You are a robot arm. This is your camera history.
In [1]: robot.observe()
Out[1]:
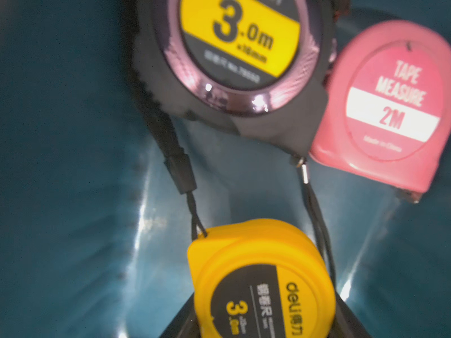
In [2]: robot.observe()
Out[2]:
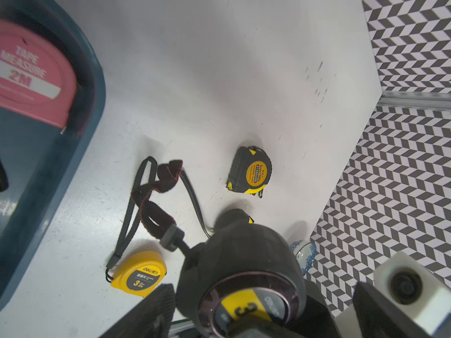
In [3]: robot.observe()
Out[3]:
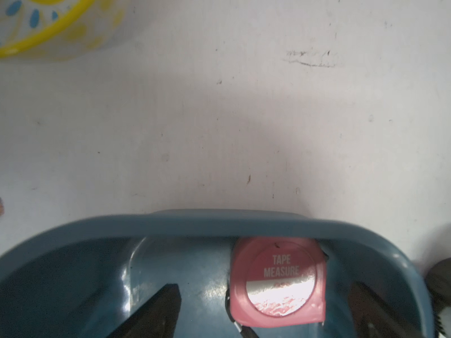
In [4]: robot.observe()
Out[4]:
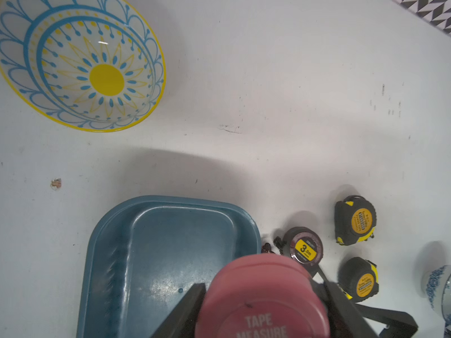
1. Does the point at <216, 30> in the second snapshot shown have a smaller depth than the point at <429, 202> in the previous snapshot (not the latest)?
nope
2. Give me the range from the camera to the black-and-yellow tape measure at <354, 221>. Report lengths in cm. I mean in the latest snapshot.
29.1
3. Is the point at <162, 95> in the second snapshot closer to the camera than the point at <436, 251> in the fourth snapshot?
yep
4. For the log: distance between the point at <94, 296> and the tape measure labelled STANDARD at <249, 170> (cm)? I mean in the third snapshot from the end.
28.3
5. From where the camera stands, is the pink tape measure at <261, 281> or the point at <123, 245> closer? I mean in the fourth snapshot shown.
pink tape measure at <261, 281>
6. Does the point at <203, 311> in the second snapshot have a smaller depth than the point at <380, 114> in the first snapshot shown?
nope
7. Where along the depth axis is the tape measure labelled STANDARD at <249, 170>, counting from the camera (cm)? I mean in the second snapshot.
32.8
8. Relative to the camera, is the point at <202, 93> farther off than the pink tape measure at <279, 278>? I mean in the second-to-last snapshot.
yep
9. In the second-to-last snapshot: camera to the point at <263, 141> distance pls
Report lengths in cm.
13.0
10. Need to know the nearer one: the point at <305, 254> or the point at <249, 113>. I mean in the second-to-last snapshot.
point at <305, 254>
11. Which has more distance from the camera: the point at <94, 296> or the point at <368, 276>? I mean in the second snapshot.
point at <368, 276>
